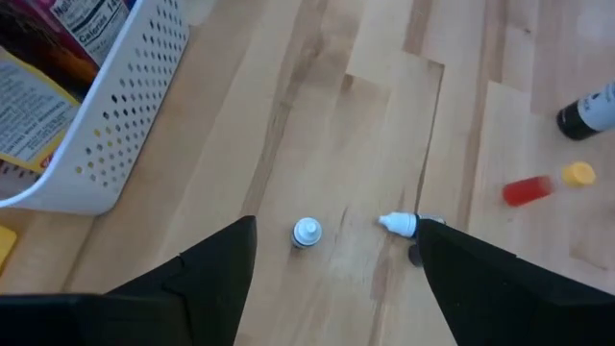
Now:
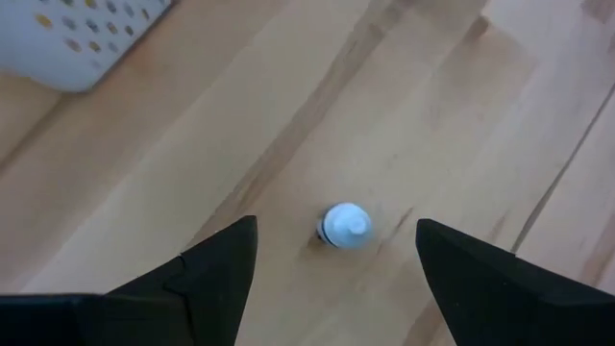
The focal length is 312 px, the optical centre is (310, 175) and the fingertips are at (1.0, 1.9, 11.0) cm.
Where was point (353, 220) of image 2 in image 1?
[309, 226]
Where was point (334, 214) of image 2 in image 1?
[298, 227]
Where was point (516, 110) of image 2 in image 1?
[387, 125]
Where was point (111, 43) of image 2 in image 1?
[122, 173]
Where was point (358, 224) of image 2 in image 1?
[312, 226]
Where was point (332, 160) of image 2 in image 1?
[287, 194]
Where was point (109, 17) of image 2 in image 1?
[119, 157]
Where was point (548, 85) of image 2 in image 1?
[400, 103]
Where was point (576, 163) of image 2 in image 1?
[432, 145]
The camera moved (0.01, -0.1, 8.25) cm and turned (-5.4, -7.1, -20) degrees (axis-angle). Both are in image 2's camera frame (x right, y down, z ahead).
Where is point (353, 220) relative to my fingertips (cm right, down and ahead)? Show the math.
Match in image 1: (309, 226)
Lens distortion: small
Without the rotation = (309, 226) rotated by (5.4, 7.1, 20) degrees = (335, 200)
Disparity in y = 200 - 220 = -20 px
Pixels from centre = 200 - 175 = 25 px
Depth = (focal length · move down - pixels from centre · move ahead) / disparity = (312 · (-0.1) - 25 · 8.25) / (-20) = (-31.2 - 206.25) / (-20) = -237.45 / (-20) = 11.9 cm
Right of the camera = (x - centre x) · depth / focal length = (353 - 310) · 11.9 / 312 = 1.6 cm
Down from the camera = (y - centre y) · depth / focal length = (220 - 175) · 11.9 / 312 = 1.7 cm
Offset = (right, down, depth) - fingertips = (1.6, 1.7, 11.9) - (1.0, 1.9, 11.0) = (0.6, -0.2, 0.9) cm
Between the fingers? maybe
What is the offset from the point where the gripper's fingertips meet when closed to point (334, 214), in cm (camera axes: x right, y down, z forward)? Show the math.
Match in image 1: (298, 227)
Lens distortion: small
Without the rotation = (298, 227) rotated by (5.4, 7.1, 20) degrees = (324, 197)
Disparity in y = 197 - 214 = -17 px
Pixels from centre = 197 - 175 = 22 px
Depth = (focal length · move down - pixels from centre · move ahead) / disparity = (312 · (-0.1) - 22 · 8.25) / (-17) = (-31.2 - 181.5) / (-17) = -212.7 / (-17) = 12.5 cm
Right of the camera = (x - centre x) · depth / focal length = (334 - 310) · 12.5 / 312 = 1.0 cm
Down from the camera = (y - centre y) · depth / focal length = (214 - 175) · 12.5 / 312 = 1.6 cm
Offset = (right, down, depth) - fingertips = (1.0, 1.6, 12.5) - (1.0, 1.9, 11.0) = (0.0, -0.3, 1.5) cm
Between the fingers? no
